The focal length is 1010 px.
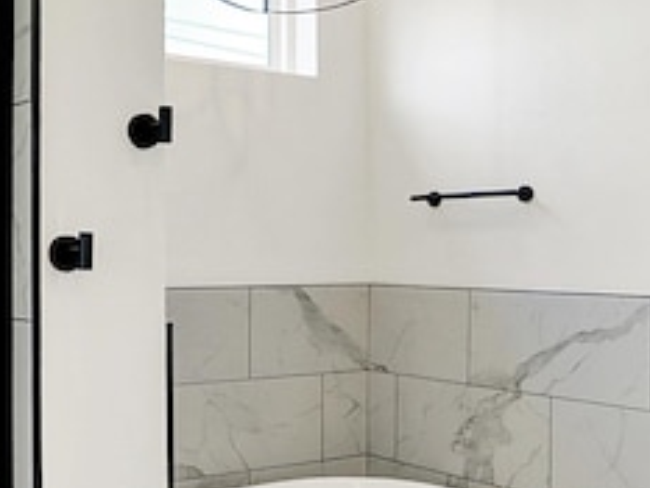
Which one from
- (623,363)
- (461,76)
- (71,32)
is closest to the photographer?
(71,32)

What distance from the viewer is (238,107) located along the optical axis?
10.7ft

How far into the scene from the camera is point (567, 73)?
9.89ft

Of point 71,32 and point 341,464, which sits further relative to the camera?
point 341,464

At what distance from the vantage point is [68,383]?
59.5 inches

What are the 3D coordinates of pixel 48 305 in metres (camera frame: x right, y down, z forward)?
(-0.42, 0.09, 1.49)

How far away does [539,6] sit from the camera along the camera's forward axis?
3093mm

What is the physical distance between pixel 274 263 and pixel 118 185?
177cm

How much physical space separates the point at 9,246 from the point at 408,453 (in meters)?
2.13

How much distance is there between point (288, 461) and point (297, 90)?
1227mm

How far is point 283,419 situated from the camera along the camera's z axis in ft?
10.8

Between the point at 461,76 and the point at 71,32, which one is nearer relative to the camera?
the point at 71,32

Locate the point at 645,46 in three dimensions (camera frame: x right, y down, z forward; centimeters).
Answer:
(82, -52, 281)

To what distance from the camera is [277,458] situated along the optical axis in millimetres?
3281

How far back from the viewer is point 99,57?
5.07ft

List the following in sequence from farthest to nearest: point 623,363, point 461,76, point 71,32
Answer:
point 461,76, point 623,363, point 71,32

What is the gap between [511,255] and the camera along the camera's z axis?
3.14m

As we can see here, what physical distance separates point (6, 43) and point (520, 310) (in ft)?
6.43

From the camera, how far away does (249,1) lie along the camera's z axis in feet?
11.1

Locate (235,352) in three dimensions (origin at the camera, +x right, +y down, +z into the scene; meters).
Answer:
(-0.29, 0.34, 3.19)

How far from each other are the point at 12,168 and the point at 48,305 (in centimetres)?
23

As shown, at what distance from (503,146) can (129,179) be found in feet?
6.01
